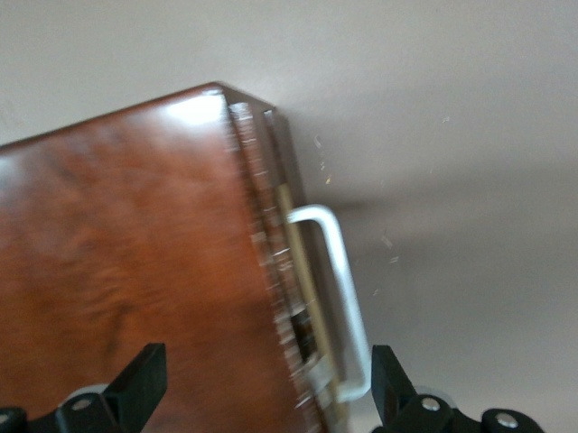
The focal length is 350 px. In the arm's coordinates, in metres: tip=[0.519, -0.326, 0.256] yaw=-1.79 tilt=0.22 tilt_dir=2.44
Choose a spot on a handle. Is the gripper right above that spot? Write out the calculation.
Handle: pixel (349, 390)
Going straight down, the gripper lands at: (284, 293)
Offset right in the image: about 0.047 m
Offset up in the image: about -0.114 m
Image right, in the arm's axes = (cos(yaw), sin(yaw)) = (cos(-1.79), sin(-1.79)) = (-0.217, -0.976)
Image up, in the arm's axes = (-sin(yaw), cos(yaw)) = (0.976, -0.217)
Move = offset right * image right + offset up * image up = 0.047 * (-0.217, -0.976) + (-0.114) * (0.976, -0.217) = (-0.121, -0.021) m
New position = tip + move = (0.519, -0.326) + (-0.121, -0.021) = (0.398, -0.347) m
Length of the move = sqrt((-0.121)^2 + (-0.021)^2) = 0.123 m
Lined up (within 0.02 m)? 0.123 >= 0.02, so no
